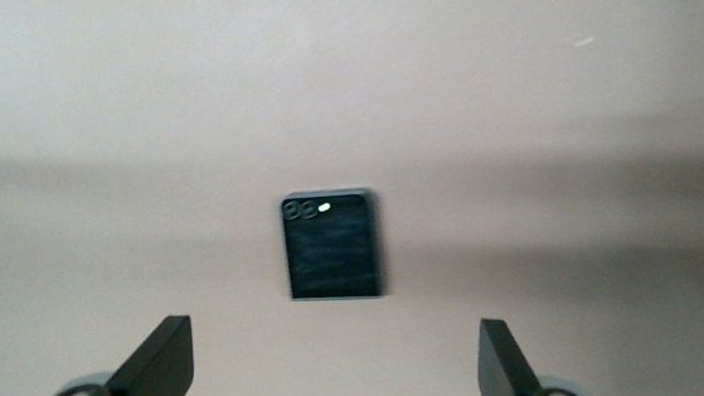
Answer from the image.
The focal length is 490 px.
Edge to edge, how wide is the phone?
approx. 2.9 inches
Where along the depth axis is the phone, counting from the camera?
approx. 14.9 inches
